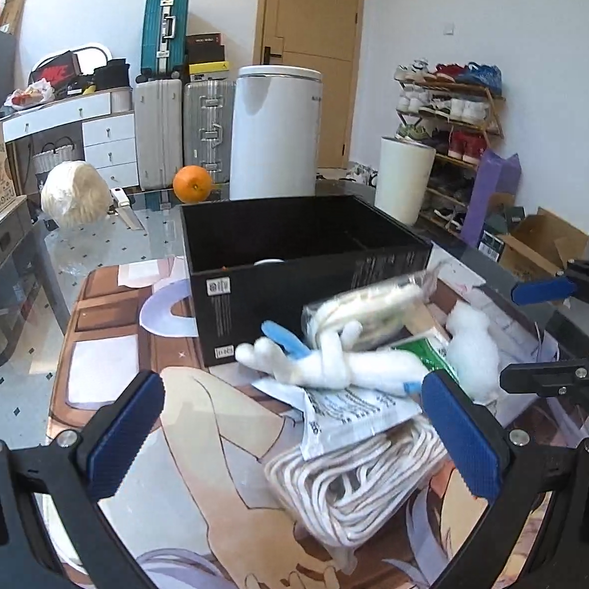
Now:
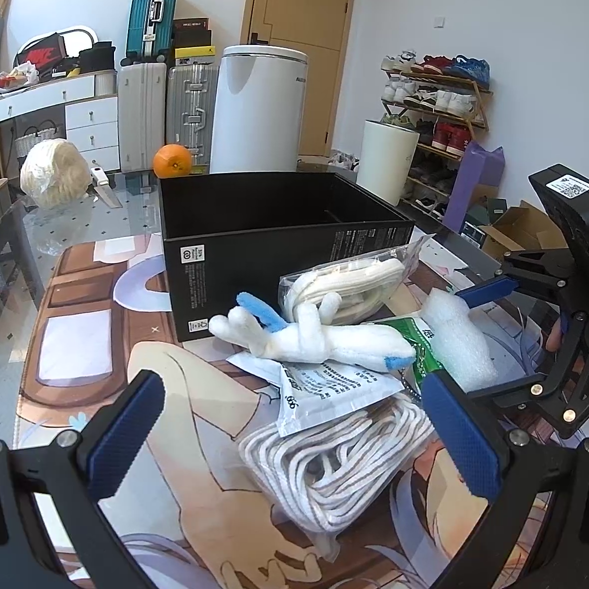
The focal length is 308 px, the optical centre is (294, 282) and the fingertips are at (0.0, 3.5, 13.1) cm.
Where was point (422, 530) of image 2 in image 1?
[436, 545]
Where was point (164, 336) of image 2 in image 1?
[191, 361]
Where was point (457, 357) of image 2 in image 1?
[470, 374]
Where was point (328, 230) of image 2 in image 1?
[348, 259]
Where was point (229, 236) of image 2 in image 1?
[253, 268]
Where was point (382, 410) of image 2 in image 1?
[401, 432]
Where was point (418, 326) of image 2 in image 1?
[433, 346]
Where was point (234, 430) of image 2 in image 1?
[259, 452]
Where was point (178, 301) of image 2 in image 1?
[204, 328]
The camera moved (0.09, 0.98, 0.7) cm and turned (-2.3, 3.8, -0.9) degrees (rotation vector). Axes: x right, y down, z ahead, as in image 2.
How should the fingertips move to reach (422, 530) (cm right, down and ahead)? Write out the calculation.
In image 1: (436, 545)
Lens distortion: too large to triangulate
Estimated depth ≈ 10.2 cm
Right of the camera ≈ 6.2 cm
Down from the camera ≈ 11.9 cm
Offset = (right, down, depth) - fingertips = (6.2, 11.9, 10.2) - (0.0, 3.5, 13.1) = (6.2, 8.4, -2.9) cm
Between the fingers? no
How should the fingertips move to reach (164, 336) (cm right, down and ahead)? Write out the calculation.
In image 1: (191, 361)
Lens distortion: too large to triangulate
Estimated depth ≈ 18.9 cm
Right of the camera ≈ -8.6 cm
Down from the camera ≈ 3.6 cm
Offset = (right, down, depth) - fingertips = (-8.6, 3.6, 18.9) - (0.0, 3.5, 13.1) = (-8.6, 0.1, 5.8) cm
Between the fingers? no
